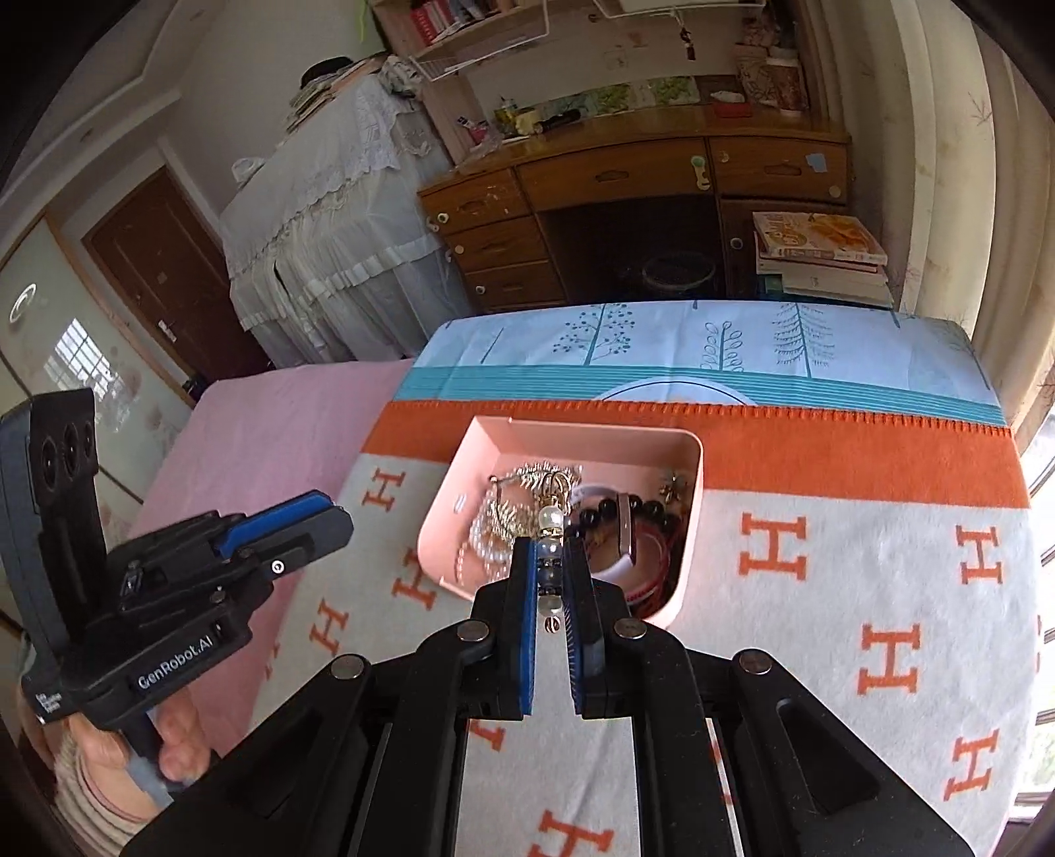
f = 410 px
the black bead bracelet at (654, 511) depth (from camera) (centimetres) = 26.0
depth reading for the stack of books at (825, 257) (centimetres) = 52.7
